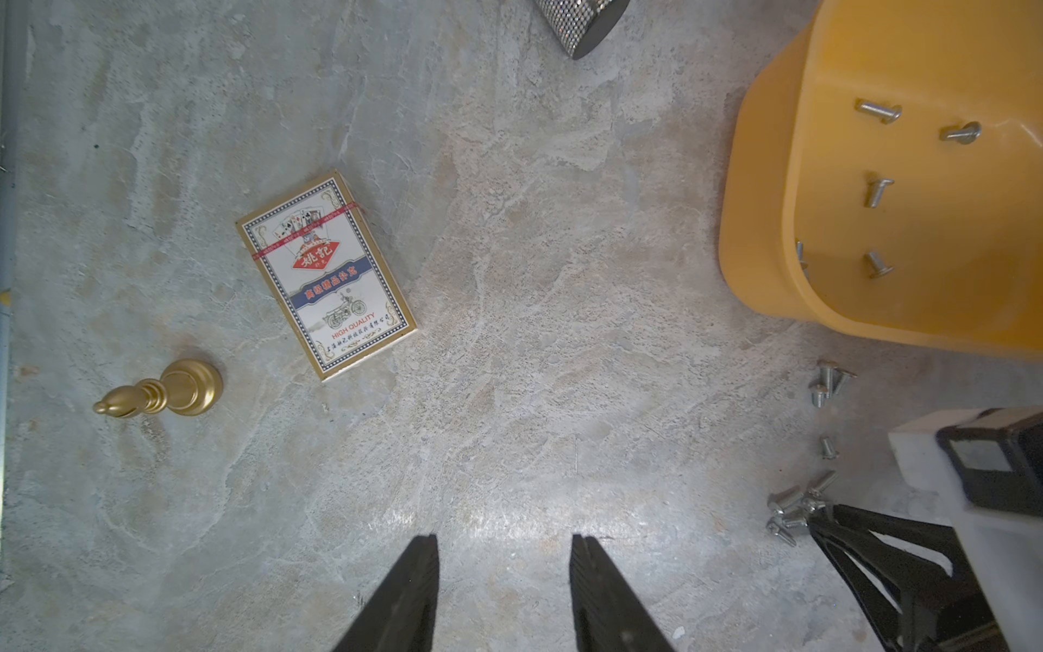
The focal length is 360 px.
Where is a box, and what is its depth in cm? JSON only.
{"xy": [306, 236], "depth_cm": 18.6}
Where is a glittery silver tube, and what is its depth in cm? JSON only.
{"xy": [581, 21], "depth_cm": 18.1}
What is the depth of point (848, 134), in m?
0.222
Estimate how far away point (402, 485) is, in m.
0.217
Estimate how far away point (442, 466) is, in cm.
21.8
